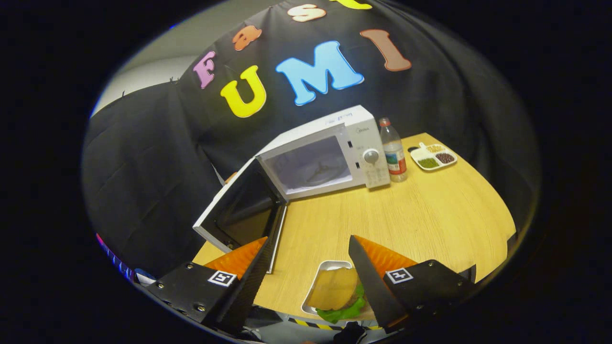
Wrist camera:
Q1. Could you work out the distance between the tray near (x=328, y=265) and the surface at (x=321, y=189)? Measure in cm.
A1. 30.2

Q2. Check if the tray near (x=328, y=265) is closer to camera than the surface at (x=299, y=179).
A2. yes

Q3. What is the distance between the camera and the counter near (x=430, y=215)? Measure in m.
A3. 0.275

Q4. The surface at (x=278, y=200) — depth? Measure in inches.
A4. 21.6

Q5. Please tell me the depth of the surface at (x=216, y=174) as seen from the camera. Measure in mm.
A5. 1072

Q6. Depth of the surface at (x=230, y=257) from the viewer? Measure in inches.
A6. 3.6

